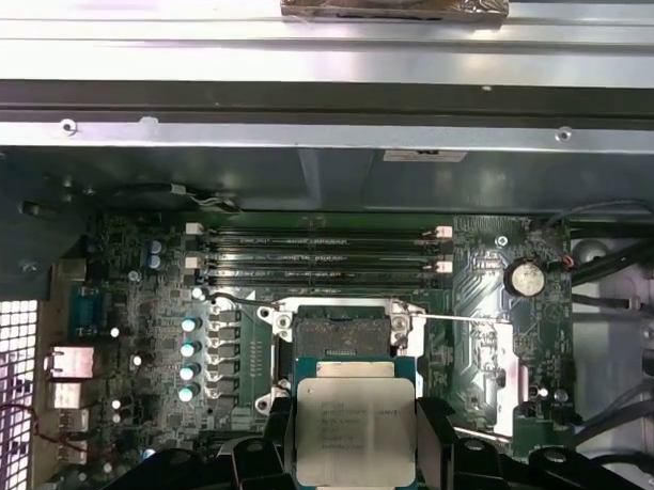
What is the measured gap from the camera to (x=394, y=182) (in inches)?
7.79

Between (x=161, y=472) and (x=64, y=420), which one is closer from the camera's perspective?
(x=161, y=472)

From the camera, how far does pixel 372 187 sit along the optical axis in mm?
207

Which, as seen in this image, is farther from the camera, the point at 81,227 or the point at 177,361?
the point at 177,361

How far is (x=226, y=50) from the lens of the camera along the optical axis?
301 mm

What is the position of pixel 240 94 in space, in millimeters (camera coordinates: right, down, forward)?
(-24, -42, 118)

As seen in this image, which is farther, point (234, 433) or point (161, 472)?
point (234, 433)

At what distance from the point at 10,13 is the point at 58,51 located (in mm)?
43

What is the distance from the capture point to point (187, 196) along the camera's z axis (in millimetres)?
240

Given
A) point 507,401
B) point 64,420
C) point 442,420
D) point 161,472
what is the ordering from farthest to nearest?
point 64,420, point 507,401, point 442,420, point 161,472

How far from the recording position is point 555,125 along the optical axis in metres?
0.117

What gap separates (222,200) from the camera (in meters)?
0.250

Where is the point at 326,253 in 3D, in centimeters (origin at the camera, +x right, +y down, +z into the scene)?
(0.0, 0.5, 26.2)

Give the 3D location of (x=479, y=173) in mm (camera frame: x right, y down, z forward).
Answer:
(65, -30, 180)

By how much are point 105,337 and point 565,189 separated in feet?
0.874

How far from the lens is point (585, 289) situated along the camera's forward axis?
0.904 feet

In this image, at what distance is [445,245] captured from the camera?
0.246m

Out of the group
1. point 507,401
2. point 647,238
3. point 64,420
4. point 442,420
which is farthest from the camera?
point 647,238

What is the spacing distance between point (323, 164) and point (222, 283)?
4.83 inches

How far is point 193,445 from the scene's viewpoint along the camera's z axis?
0.253m

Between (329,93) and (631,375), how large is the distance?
276 millimetres

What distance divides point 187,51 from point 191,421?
0.249 meters

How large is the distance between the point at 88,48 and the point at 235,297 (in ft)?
0.684
